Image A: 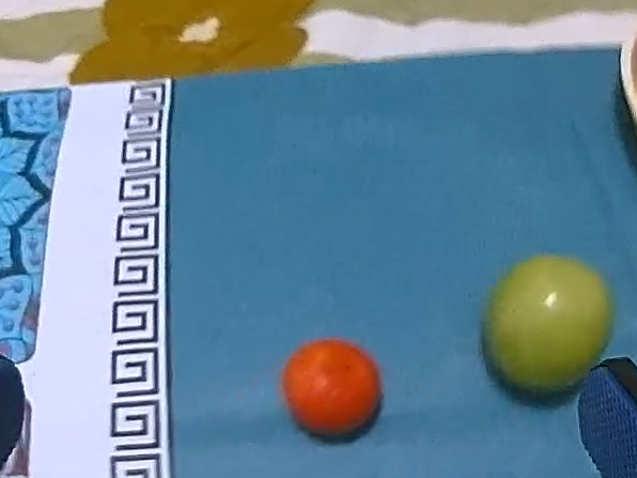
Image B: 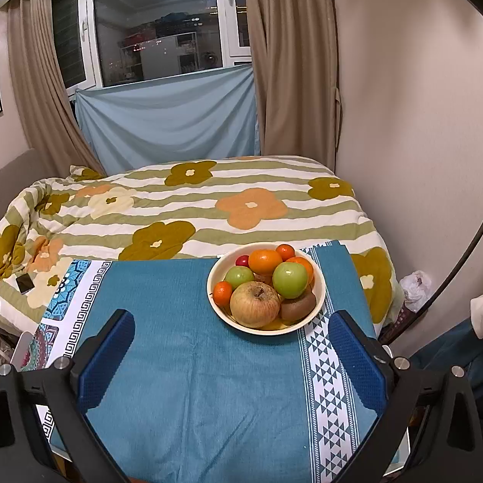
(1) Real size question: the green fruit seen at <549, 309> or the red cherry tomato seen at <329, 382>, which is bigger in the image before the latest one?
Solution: the green fruit
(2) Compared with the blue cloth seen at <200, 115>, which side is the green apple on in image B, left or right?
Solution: right
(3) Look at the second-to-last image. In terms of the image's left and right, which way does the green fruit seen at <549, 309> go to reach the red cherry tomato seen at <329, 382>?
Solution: left
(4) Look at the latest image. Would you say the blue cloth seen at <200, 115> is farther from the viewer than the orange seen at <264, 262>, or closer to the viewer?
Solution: farther
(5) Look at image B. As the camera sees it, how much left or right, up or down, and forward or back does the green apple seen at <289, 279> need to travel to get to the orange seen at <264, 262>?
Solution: left by 1 inch, up by 1 inch, forward by 2 inches
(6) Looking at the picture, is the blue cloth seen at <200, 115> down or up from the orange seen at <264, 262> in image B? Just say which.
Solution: up
